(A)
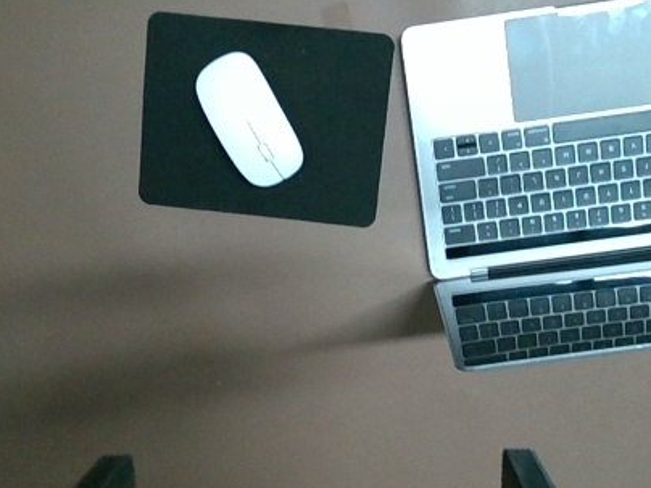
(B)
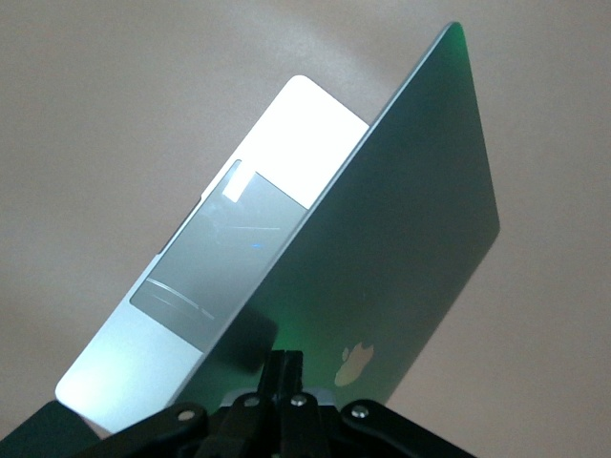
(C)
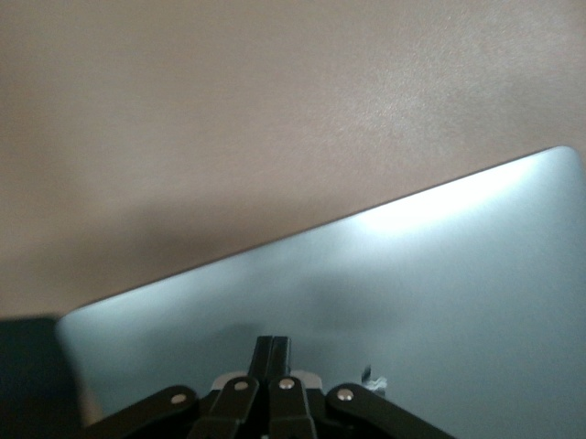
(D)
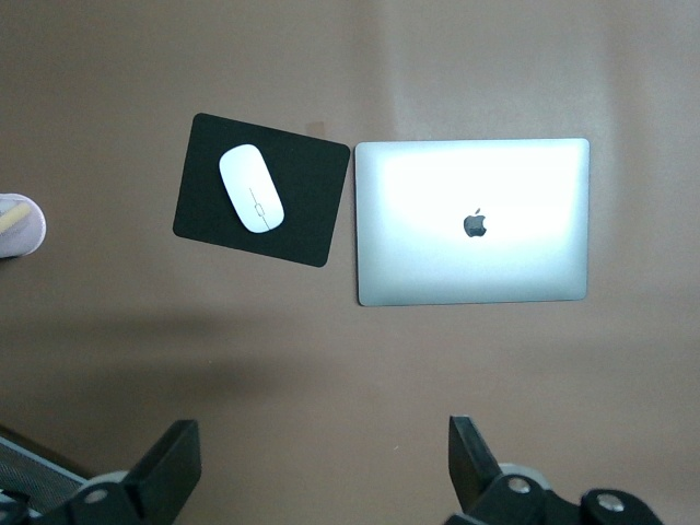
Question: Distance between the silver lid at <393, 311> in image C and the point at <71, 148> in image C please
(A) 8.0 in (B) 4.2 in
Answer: A

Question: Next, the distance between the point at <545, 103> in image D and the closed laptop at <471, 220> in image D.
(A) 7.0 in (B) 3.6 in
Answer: A

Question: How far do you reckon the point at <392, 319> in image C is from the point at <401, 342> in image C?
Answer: 0.6 in.

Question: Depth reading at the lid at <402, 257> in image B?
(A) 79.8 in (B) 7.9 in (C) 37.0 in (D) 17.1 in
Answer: B

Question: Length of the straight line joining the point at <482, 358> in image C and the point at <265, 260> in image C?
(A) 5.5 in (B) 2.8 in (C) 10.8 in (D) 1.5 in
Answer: A

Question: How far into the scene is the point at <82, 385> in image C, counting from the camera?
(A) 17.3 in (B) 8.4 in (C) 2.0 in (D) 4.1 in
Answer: B

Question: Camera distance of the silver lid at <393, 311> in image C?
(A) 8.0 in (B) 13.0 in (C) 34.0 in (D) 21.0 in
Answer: A

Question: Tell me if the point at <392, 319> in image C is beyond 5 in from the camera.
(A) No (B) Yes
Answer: B

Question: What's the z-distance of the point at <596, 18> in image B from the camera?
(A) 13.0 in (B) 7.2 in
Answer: A

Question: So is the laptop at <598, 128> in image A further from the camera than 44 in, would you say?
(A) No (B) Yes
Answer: A

